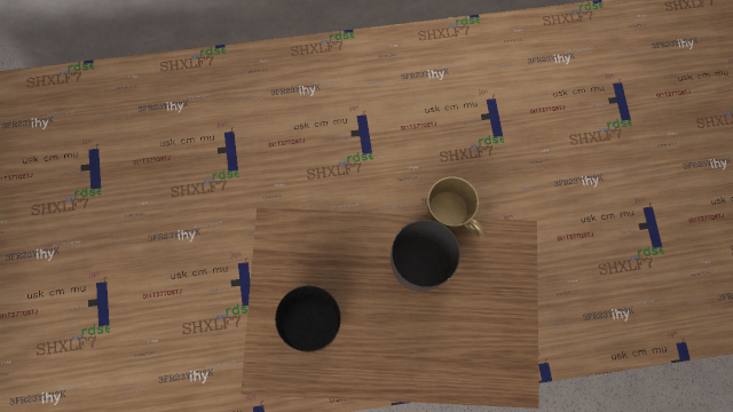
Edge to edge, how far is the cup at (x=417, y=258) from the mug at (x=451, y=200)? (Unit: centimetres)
0.9 centimetres
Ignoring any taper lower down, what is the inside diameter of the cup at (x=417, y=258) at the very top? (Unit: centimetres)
8.9 centimetres
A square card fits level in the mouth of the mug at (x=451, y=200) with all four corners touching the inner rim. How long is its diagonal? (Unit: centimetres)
6.7 centimetres
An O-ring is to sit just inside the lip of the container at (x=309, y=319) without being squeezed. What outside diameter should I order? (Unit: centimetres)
8.1 centimetres
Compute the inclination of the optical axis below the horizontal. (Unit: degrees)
76 degrees
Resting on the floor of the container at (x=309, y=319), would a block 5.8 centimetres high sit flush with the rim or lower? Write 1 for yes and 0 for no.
1
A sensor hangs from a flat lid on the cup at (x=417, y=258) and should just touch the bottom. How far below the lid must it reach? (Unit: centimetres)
7.8 centimetres
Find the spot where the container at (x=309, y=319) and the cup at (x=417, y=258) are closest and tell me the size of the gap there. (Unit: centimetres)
8.8 centimetres
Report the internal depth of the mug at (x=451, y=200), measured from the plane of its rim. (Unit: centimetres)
5.0 centimetres
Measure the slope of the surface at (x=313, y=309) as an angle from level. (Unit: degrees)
0 degrees
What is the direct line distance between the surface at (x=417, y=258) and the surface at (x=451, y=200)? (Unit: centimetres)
9.8 centimetres
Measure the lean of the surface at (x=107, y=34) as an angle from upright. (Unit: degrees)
0 degrees
